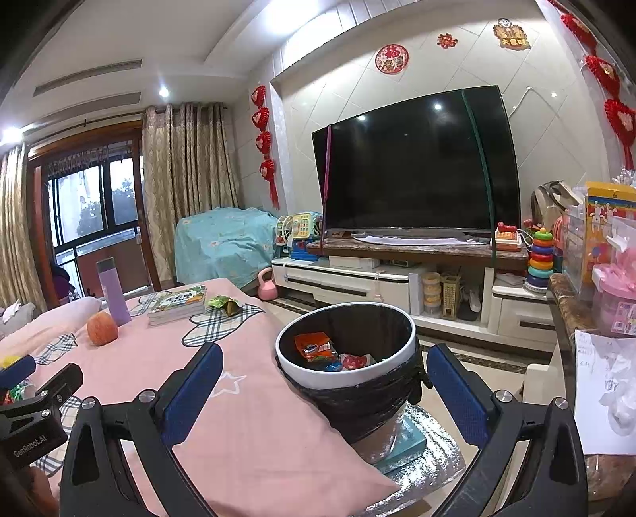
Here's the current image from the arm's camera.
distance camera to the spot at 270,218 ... 6.6 feet.
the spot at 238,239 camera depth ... 6.2 feet.
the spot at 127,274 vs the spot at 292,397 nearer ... The spot at 292,397.
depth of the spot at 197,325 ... 1.6 feet.
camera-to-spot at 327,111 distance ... 5.1 feet.
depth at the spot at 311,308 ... 5.6 feet.
